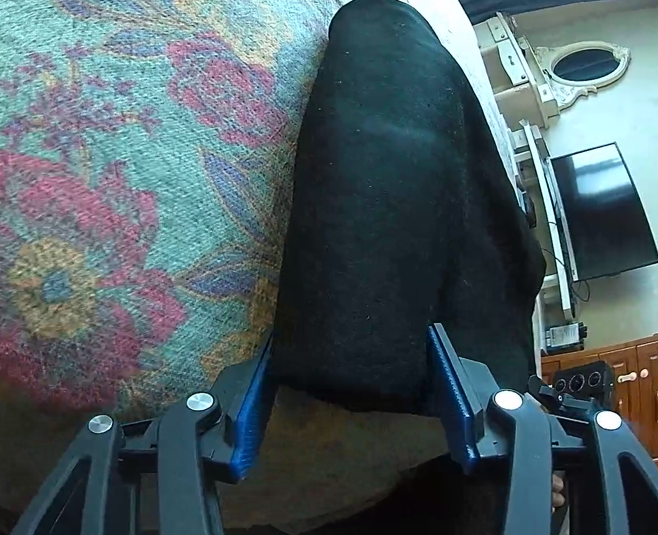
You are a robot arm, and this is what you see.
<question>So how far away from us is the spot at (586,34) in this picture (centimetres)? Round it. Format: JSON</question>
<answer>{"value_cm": 200}</answer>
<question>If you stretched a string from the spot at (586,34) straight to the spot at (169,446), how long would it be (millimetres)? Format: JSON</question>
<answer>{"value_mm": 3650}</answer>
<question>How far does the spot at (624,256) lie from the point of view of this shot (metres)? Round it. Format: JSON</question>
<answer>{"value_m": 1.35}</answer>
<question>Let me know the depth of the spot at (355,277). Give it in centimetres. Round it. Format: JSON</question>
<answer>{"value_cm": 10}</answer>
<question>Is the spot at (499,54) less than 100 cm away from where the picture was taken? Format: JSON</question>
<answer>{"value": false}</answer>
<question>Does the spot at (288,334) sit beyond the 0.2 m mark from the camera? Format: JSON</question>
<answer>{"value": false}</answer>
